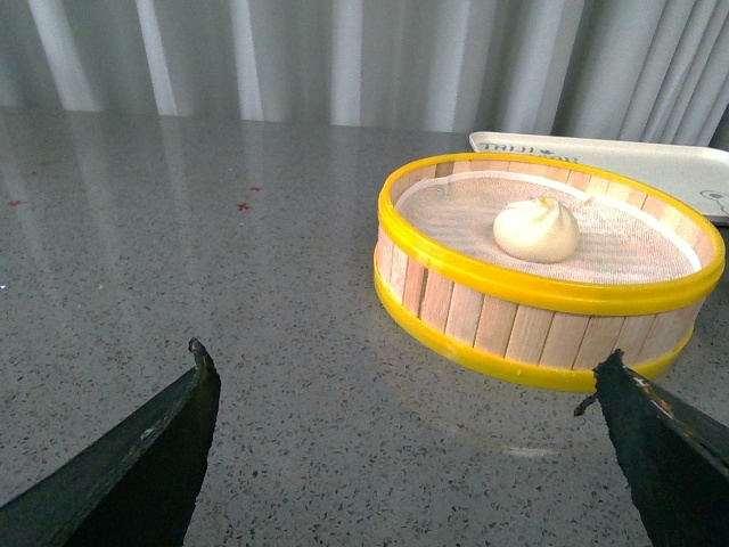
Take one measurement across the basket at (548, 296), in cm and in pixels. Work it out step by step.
Actual span ≈ 18.5 cm
Edge pixels: (378, 231), (698, 311)
Span in the image = √((698 - 378)² + (311 - 231)²) = 330 px
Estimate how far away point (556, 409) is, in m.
0.235
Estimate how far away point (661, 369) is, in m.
0.258
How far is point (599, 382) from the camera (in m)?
0.100
